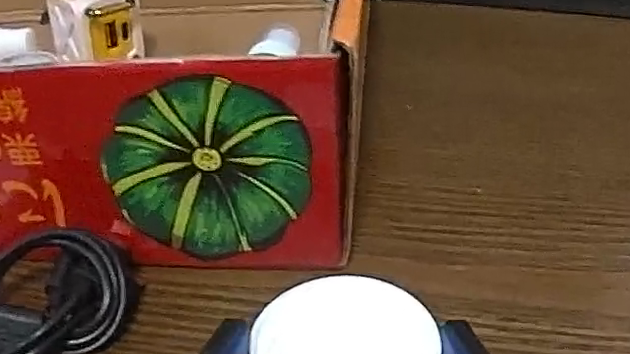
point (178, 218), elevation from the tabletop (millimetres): 21
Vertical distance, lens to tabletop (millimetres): 144
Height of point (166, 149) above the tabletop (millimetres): 44
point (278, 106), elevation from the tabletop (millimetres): 57
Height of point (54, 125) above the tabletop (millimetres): 53
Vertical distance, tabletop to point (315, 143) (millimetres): 46
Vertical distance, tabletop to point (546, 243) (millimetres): 0
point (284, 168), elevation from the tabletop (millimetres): 38
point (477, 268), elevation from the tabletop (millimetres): 0
